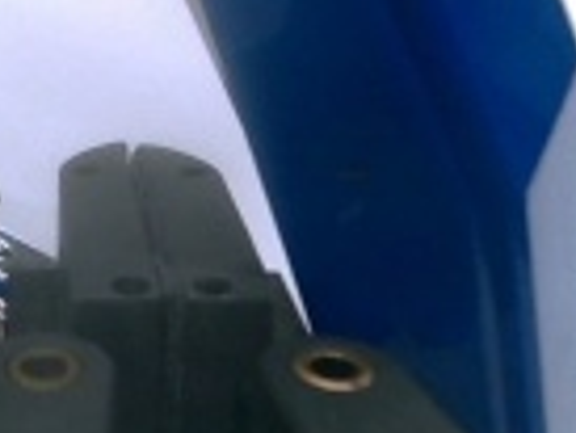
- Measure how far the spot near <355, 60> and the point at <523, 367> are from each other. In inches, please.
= 1.1
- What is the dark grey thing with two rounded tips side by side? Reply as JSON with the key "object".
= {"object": "robot gripper"}
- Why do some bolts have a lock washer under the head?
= A lock washer is meant to help keep the bolt from working loose under vibration.
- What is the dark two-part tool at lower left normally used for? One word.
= Gripping
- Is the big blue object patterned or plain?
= It is plain blue with a smooth, slightly shiny surface.
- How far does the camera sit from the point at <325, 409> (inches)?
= 2.6
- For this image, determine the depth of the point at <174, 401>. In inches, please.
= 3.0
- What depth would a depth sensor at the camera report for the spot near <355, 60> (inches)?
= 2.8
